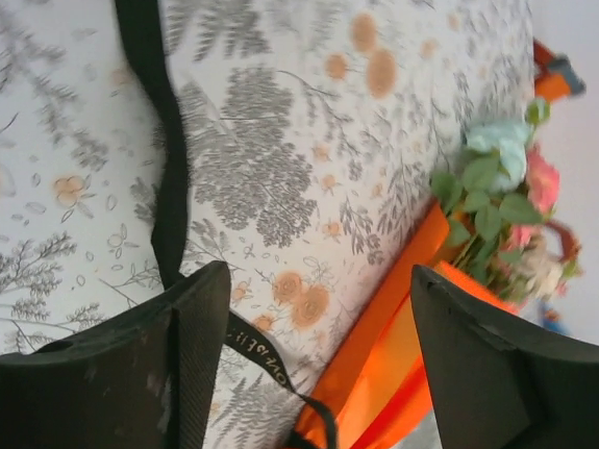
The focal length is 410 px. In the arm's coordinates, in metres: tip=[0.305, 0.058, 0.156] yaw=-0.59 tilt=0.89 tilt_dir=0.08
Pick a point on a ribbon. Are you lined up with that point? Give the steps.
Ribbon: pixel (174, 177)
Going straight down, the gripper lands at: (154, 188)
Offset right in the picture: about 0.014 m
Offset up in the picture: about 0.004 m
Picture right, in the arm's axes = (cos(yaw), sin(yaw)) = (cos(-0.59), sin(-0.59)) = (0.831, -0.556)
Picture up, in the arm's axes = (-sin(yaw), cos(yaw)) = (0.556, 0.831)
Move = offset right * picture right + offset up * picture up = 0.014 * (0.831, -0.556) + 0.004 * (0.556, 0.831) = (0.014, -0.004) m
New position = tip + move = (0.305, 0.058) + (0.014, -0.004) = (0.319, 0.054) m
Distance to move = sqrt(0.014^2 + (-0.004)^2) = 0.015 m
Lined up (within 0.02 m)? 0.015 < 0.02, so yes
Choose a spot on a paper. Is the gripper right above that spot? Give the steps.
Paper: pixel (403, 354)
Going straight down, the gripper lands at: (154, 188)
Offset right in the picture: about 0.225 m
Offset up in the picture: about -0.227 m
Picture right, in the arm's axes = (cos(yaw), sin(yaw)) = (cos(-0.59), sin(-0.59)) = (0.831, -0.556)
Picture up, in the arm's axes = (-sin(yaw), cos(yaw)) = (0.556, 0.831)
Move = offset right * picture right + offset up * picture up = 0.225 * (0.831, -0.556) + (-0.227) * (0.556, 0.831) = (0.061, -0.314) m
New position = tip + move = (0.305, 0.058) + (0.061, -0.314) = (0.366, -0.256) m
Distance to move = sqrt(0.061^2 + (-0.314)^2) = 0.320 m
Lined up (within 0.02 m)? 0.320 >= 0.02, so no
